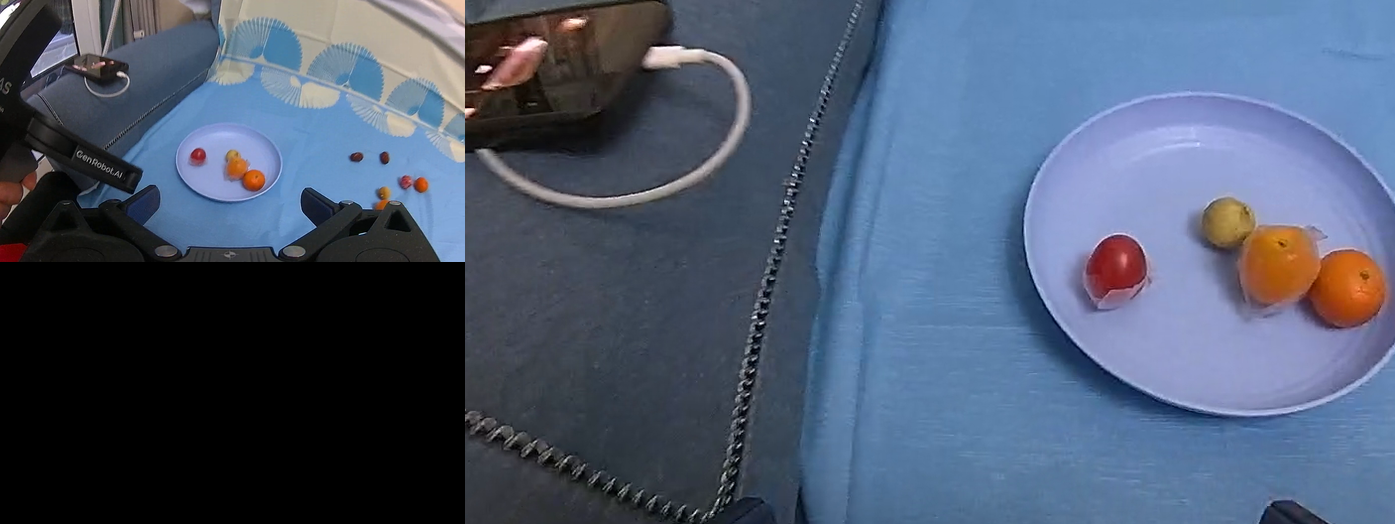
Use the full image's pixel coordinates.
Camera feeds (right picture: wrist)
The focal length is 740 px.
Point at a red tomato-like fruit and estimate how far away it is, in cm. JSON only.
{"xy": [1115, 264], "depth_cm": 33.5}
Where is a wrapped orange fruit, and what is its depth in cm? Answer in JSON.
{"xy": [1279, 264], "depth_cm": 32.4}
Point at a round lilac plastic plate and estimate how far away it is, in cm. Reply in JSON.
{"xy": [1220, 400], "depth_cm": 32.4}
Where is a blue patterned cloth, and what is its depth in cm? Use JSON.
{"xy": [1046, 510], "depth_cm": 30.5}
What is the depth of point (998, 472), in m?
0.314
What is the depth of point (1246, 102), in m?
0.392
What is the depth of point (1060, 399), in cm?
33.1
